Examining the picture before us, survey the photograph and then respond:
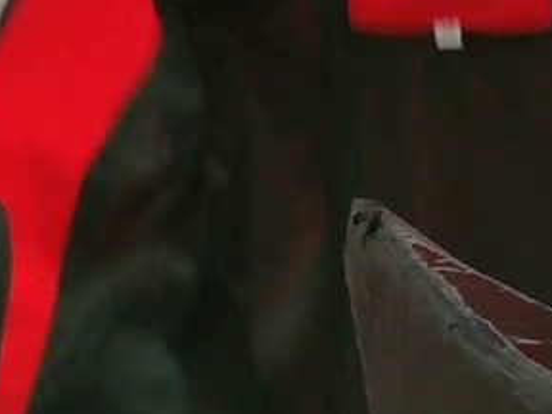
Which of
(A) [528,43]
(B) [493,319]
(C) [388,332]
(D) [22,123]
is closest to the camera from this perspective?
(B) [493,319]

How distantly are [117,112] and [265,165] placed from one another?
8.1cm

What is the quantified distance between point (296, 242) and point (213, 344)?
62 millimetres

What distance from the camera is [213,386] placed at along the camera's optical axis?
1.219 ft

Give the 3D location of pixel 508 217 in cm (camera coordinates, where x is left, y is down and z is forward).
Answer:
(-10.4, 0.4, 38.9)

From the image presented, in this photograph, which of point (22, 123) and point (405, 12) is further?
point (405, 12)

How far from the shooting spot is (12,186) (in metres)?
0.338

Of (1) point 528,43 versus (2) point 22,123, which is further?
(1) point 528,43

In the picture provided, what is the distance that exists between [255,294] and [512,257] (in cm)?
11.7

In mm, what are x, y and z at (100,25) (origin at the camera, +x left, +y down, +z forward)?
(79, -81, 357)

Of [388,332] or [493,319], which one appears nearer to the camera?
[493,319]

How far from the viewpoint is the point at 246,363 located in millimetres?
390

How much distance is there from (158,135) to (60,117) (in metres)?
0.048

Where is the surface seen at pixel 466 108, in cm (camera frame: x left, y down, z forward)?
(-8.9, -4.8, 40.1)

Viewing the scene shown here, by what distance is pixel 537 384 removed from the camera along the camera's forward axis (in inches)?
2.98

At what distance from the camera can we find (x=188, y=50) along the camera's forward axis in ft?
1.300

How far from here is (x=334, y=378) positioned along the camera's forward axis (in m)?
0.390

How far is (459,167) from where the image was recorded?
0.397m

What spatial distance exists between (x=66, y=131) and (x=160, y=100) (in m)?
0.048

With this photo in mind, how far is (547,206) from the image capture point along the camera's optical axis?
388 mm

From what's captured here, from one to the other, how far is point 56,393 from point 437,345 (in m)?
0.277

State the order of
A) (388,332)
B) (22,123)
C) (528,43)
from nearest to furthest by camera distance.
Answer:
(388,332) → (22,123) → (528,43)

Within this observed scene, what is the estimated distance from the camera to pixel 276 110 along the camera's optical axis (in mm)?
407
